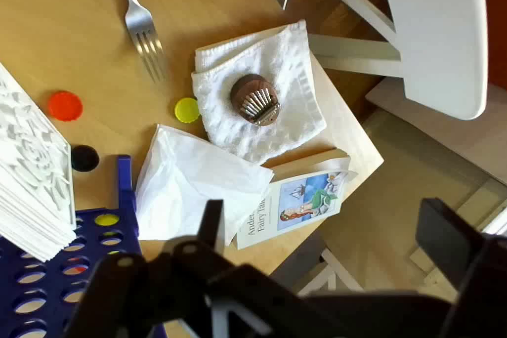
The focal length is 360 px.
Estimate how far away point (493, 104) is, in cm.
125.8
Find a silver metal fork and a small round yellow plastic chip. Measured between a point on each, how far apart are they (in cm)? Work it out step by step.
Silver metal fork: at (144, 33), depth ≈ 37.8 cm
Small round yellow plastic chip: at (188, 110), depth ≈ 44.3 cm
Difference across the image ≈ 7.8 cm
Depth difference = 44.3 − 37.8 = 6.5 cm
Distance = √(difference across the image² + depth difference²) = √(7.8² + 6.5²) = 10.2 cm
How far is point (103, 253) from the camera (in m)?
0.35
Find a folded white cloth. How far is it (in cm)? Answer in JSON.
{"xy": [213, 97], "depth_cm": 42.8}
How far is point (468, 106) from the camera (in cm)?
42.4
